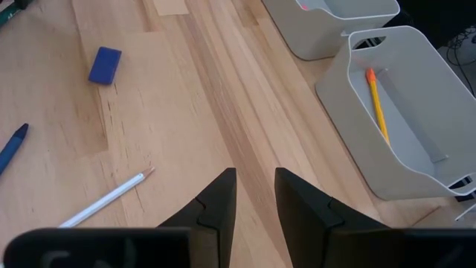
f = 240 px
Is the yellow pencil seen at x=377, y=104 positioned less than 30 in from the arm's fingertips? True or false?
true

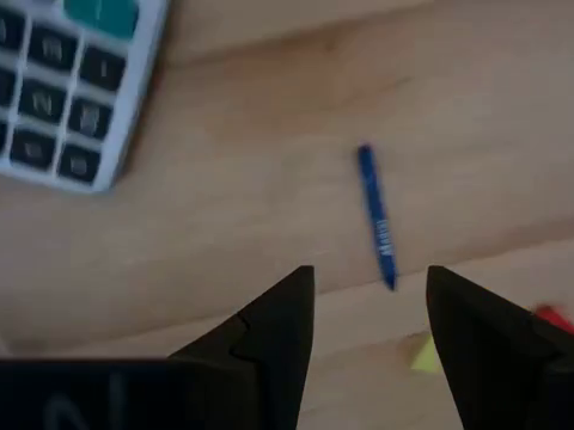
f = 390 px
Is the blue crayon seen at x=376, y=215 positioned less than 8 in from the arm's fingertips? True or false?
true

